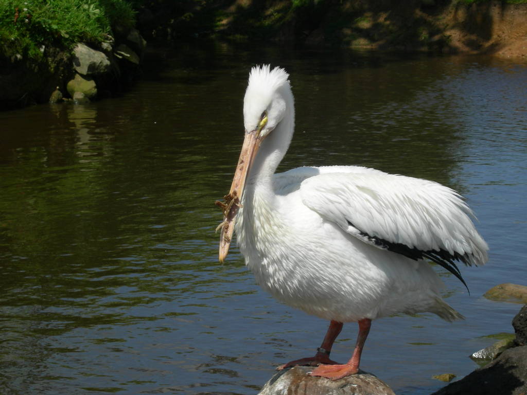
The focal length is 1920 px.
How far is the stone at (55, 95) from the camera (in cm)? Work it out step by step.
Opposite edges: (56, 87), (56, 103)
Real size ~ 10.7 cm
Size in the image = 103 - 87 = 16 px
Distance from the camera = focal length * real size / size in the image = 1920 * 10.7 / 16 = 1284.0 cm
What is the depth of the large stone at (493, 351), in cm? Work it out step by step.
Opposite edges: (473, 360), (515, 341)
Real size ~ 13.9 cm
Size in the image = sqrt((515 - 473)**2 + (360 - 341)**2) = 46 px
Distance from the camera = focal length * real size / size in the image = 1920 * 13.9 / 46 = 580.2 cm
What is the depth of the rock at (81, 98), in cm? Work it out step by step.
Opposite edges: (72, 99), (89, 99)
Real size ~ 12.1 cm
Size in the image = 89 - 72 = 17 px
Distance from the camera = focal length * real size / size in the image = 1920 * 12.1 / 17 = 1366.6 cm
